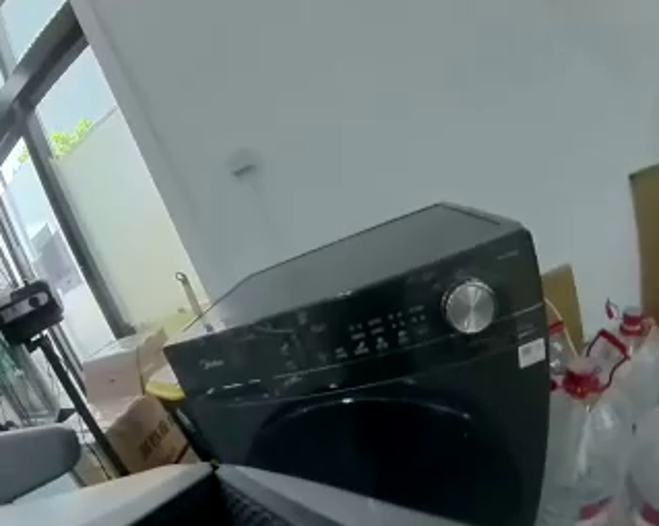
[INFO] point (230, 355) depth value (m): 0.461
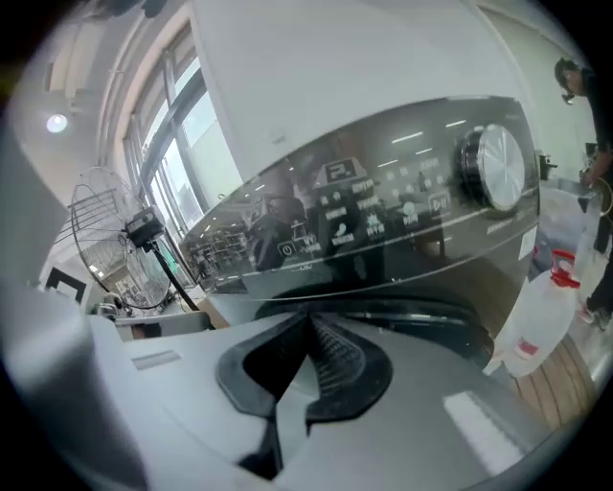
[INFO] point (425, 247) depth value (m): 0.103
